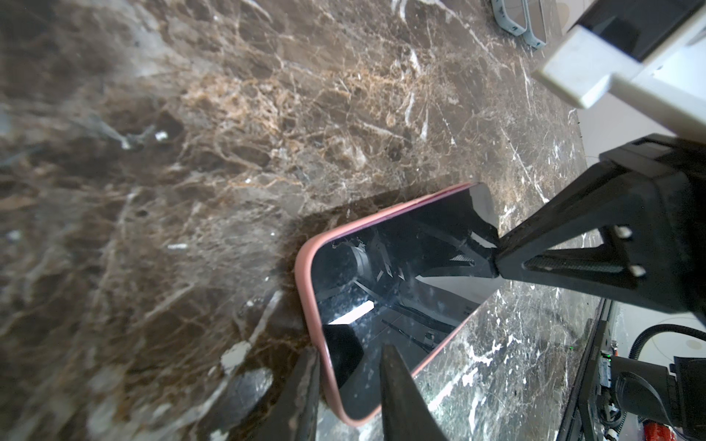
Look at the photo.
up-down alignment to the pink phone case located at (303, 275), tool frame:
31 millimeters up
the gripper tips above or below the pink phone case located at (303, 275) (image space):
below
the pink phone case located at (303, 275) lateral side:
left
